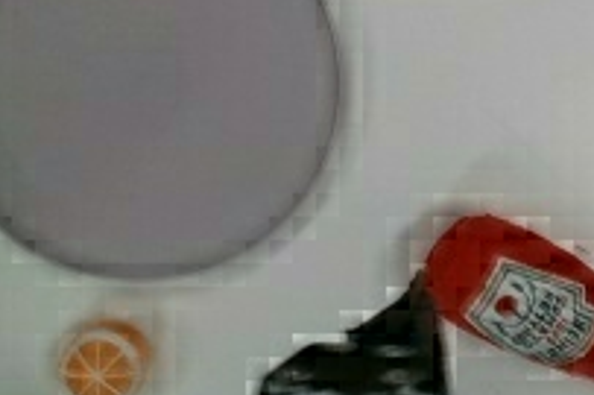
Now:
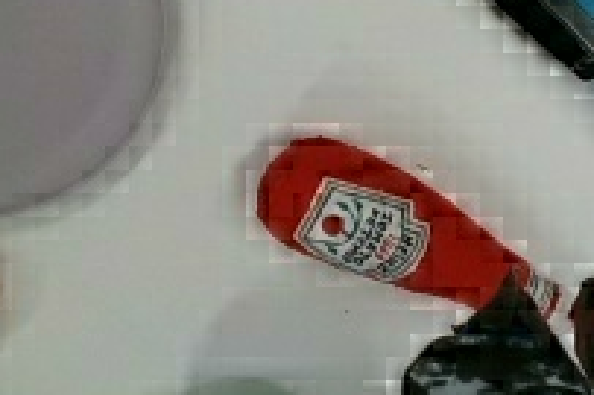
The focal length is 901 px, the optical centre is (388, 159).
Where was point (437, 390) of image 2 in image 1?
on the gripper
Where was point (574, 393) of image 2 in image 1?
on the gripper
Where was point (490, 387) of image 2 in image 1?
on the gripper
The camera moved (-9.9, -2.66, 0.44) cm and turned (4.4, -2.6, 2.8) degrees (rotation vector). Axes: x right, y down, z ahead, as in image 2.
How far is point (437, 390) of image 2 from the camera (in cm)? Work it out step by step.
Match in image 1: it moves with the camera, so can't triangulate
Depth by eye ≈ 12.0 cm
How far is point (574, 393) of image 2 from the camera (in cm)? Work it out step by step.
Match in image 1: it moves with the camera, so can't triangulate
Depth by eye ≈ 11.6 cm
